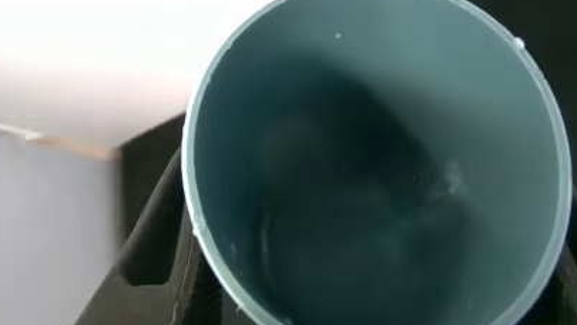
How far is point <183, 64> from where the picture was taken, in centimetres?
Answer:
Around 37.2 centimetres.
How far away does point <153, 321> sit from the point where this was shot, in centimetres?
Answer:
Around 7.5 centimetres.
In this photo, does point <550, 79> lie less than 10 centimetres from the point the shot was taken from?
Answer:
No.
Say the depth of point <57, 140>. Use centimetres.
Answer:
Around 46.3 centimetres.
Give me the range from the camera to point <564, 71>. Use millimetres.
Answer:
Around 260 millimetres.
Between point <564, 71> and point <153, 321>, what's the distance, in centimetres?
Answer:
Around 27.2 centimetres.
